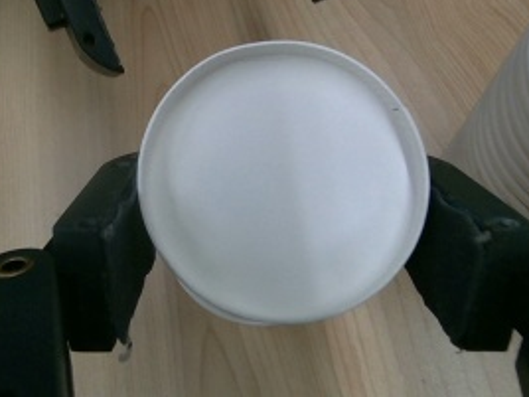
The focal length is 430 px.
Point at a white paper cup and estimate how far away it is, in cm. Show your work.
Position in the image: (283, 184)
Edges: (139, 182), (427, 182)
Span in the image = 427 - 139 = 288 px
Real span ≈ 5.4 cm
Distance = focal length * real span / span in the image = 430 * 5.4 / 288 = 8.1 cm
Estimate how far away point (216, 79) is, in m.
0.086
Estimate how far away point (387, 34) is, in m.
0.224
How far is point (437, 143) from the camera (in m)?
0.196
